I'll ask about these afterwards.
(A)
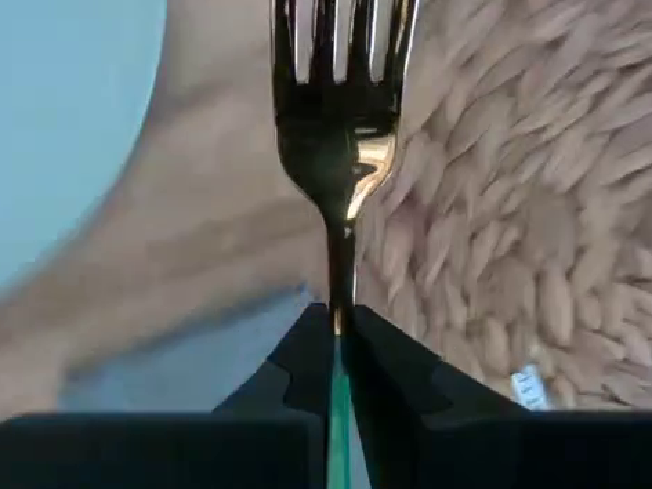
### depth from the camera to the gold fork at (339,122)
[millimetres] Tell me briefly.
91 mm from the camera.

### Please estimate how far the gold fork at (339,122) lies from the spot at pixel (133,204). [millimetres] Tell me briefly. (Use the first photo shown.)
approx 131 mm

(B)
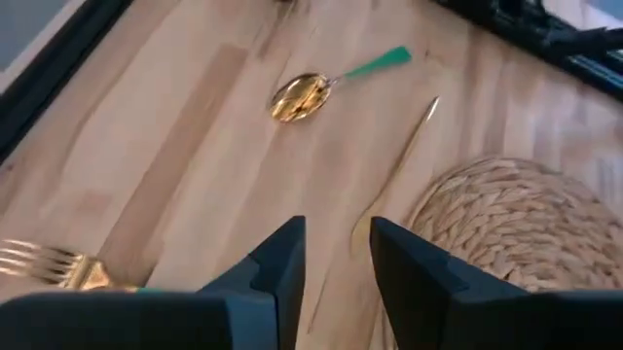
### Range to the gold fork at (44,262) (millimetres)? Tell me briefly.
Roughly 233 mm.

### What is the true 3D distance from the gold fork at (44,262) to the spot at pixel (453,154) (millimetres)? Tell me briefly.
It's about 399 mm.

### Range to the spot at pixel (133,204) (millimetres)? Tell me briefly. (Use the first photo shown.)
190 mm.

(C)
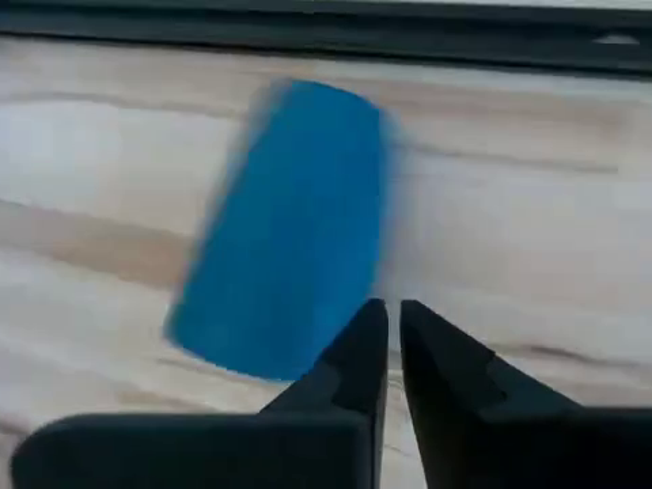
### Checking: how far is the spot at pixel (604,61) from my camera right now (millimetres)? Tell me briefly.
It's 166 mm away.

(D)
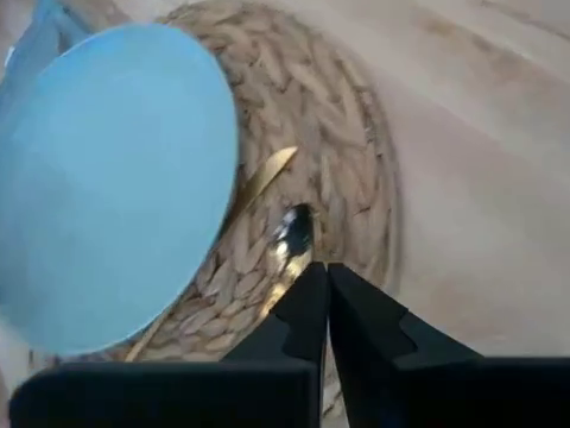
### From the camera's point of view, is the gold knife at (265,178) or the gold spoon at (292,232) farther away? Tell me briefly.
The gold knife is the farther one.

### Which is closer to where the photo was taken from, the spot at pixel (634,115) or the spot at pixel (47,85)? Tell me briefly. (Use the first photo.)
The spot at pixel (47,85), it seems.

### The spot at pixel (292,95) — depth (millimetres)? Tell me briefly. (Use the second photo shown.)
I'd estimate 333 mm.

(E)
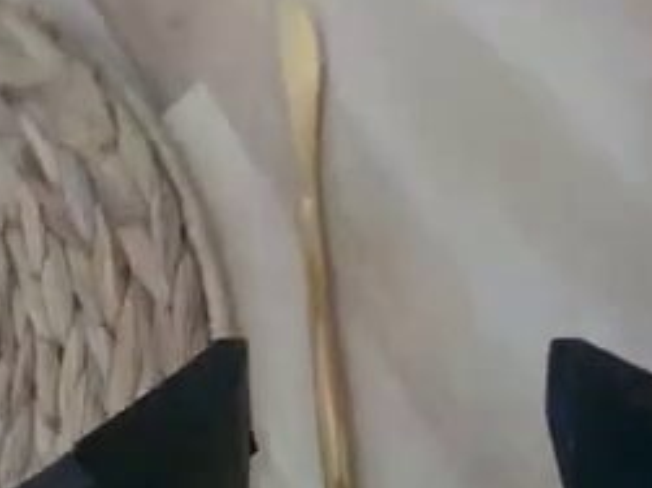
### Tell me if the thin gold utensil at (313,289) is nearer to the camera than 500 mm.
Yes.

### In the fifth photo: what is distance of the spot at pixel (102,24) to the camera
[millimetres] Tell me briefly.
Approximately 323 mm.

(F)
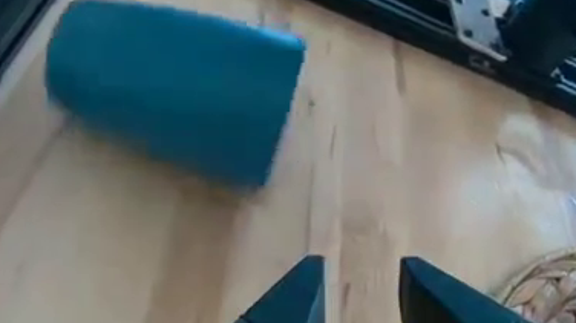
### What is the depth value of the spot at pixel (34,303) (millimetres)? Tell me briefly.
Approximately 190 mm.

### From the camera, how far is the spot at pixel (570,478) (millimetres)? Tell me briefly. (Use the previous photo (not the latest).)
Estimated at 99 mm.

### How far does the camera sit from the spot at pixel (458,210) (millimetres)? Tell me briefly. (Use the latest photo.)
I'd say 315 mm.

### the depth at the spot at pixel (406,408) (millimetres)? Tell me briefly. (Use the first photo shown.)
63 mm, roughly.

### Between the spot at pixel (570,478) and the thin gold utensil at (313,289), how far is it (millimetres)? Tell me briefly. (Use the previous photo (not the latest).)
168 mm

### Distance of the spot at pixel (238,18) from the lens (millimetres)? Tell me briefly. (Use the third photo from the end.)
Somewhere near 301 mm.

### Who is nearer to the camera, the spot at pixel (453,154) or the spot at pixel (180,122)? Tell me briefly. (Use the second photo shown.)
The spot at pixel (180,122) is nearer the lens.

